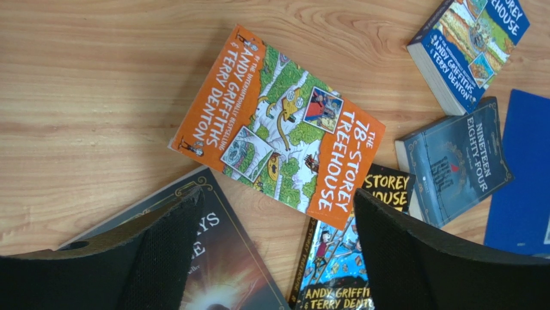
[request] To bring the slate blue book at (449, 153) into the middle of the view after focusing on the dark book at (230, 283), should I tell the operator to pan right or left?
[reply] right
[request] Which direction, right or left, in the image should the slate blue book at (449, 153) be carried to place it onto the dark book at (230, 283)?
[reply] left
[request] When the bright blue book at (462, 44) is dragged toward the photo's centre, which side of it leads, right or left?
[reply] left
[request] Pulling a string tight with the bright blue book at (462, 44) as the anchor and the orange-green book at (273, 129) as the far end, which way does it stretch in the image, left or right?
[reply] left
